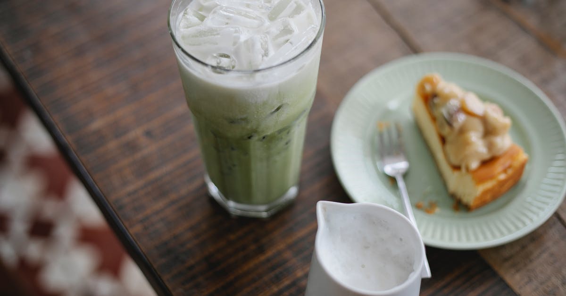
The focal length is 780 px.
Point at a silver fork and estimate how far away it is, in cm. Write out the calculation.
Position in the image: (396, 166)
Opposite edges: (384, 123), (428, 277)
Span in the image = sqrt((428 - 384)^2 + (277 - 123)^2) = 160 px
Real span ≈ 12.9 cm
Distance from the camera = focal length * real span / span in the image = 780 * 12.9 / 160 = 62.9 cm
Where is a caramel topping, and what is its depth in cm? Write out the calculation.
Position in the image: (465, 122)
Opposite edges: (423, 77), (495, 155)
Span in the image = sqrt((495 - 423)^2 + (155 - 77)^2) = 106 px
Real span ≈ 8.3 cm
Distance from the camera = focal length * real span / span in the image = 780 * 8.3 / 106 = 61.1 cm
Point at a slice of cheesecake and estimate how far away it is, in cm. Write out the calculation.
Position in the image: (468, 141)
Opposite edges: (424, 77), (502, 194)
Span in the image = sqrt((502 - 424)^2 + (194 - 77)^2) = 141 px
Real span ≈ 10.9 cm
Distance from the camera = focal length * real span / span in the image = 780 * 10.9 / 141 = 60.3 cm
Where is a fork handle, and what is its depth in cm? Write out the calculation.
Position in the image: (411, 216)
Opposite edges: (398, 174), (429, 277)
Span in the image = sqrt((429 - 398)^2 + (277 - 174)^2) = 108 px
Real span ≈ 8.2 cm
Distance from the camera = focal length * real span / span in the image = 780 * 8.2 / 108 = 59.2 cm
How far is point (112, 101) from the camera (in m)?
0.667
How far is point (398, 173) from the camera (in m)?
0.621
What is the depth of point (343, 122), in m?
0.642
